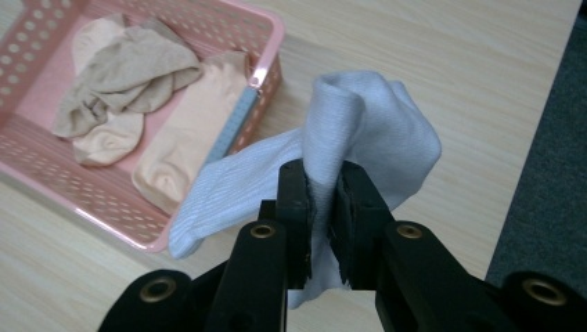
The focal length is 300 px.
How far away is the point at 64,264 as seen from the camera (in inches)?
11.88

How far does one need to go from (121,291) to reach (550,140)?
1144mm

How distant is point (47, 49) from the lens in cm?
34.7

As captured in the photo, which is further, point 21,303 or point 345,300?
point 21,303

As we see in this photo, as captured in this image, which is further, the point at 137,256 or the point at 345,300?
the point at 137,256

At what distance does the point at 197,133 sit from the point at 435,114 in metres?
0.243

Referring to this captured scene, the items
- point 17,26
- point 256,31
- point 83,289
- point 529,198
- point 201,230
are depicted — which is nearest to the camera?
point 201,230

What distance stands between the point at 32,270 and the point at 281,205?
1.182ft

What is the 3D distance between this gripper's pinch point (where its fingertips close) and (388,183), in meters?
0.039

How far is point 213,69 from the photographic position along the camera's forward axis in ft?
1.062

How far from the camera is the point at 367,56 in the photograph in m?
0.320

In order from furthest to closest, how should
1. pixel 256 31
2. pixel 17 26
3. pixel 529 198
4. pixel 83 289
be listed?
1. pixel 529 198
2. pixel 17 26
3. pixel 83 289
4. pixel 256 31

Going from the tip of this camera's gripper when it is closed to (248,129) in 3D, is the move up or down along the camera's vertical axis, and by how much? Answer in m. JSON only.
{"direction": "up", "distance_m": 0.041}

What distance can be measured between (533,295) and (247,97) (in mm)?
208

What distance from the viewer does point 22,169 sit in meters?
0.246

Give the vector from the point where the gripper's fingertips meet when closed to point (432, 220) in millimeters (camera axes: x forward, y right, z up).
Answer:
(165, 120, -44)

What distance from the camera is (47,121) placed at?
1.108 ft

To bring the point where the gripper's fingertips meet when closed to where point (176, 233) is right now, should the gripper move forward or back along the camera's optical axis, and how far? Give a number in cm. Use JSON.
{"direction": "forward", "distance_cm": 4.5}

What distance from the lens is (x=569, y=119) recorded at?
35.85 inches

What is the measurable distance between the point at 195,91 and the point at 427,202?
261mm

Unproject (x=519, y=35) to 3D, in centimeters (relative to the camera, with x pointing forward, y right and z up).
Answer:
(30.9, 23.4, 13.5)

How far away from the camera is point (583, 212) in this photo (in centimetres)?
85.6

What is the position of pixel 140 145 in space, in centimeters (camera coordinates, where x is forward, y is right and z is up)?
(32.0, -16.3, 2.1)

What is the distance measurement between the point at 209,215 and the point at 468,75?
0.972 feet

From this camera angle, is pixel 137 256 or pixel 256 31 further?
pixel 137 256

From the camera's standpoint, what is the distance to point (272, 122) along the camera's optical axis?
0.314 metres

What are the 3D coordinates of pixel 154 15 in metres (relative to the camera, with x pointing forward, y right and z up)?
(0.337, -0.156, 0.169)
